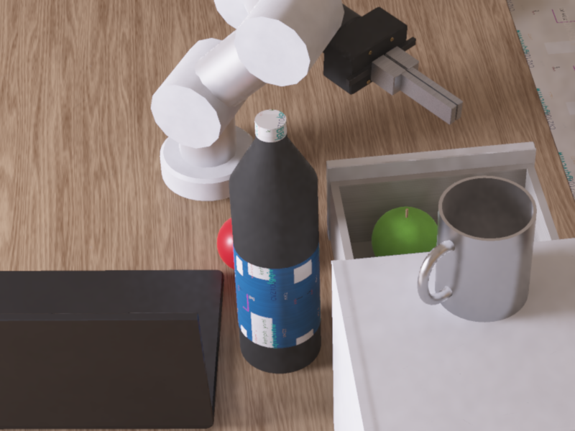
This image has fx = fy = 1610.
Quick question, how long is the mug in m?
The longest visible dimension of the mug is 0.13 m.
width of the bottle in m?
To grasp the bottle, the gripper must open about 0.09 m.
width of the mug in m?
The mug is roughly 0.09 m across.
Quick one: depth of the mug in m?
Seen from the camera, the mug lies at a depth of 1.38 m.
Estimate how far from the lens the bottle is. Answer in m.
The camera is separated from the bottle by 1.59 m.
